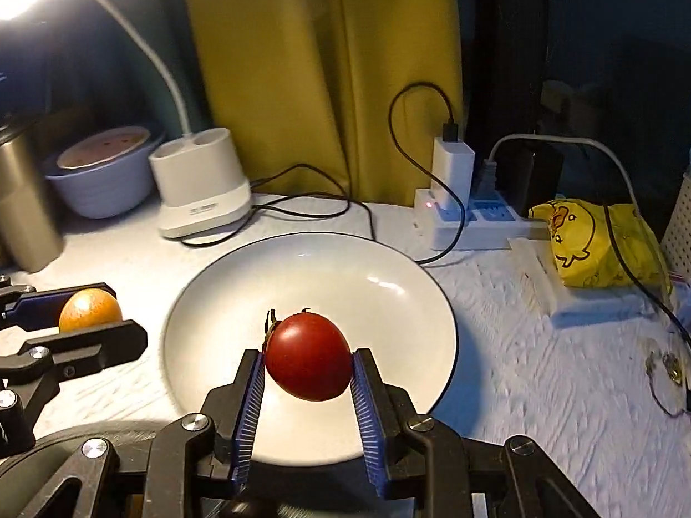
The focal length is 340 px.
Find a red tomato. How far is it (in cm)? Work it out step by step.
Pixel: (307, 364)
Edges: (306, 308), (309, 401)
Apparent span = √((309 − 306)² + (401 − 308)²) = 93 px
Real span ≈ 3.3 cm
Distance = focal length × real span ÷ apparent span = 340 × 3.3 ÷ 93 = 12.1 cm
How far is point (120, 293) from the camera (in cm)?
26.6
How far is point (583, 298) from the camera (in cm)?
19.9
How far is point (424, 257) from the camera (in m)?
0.28
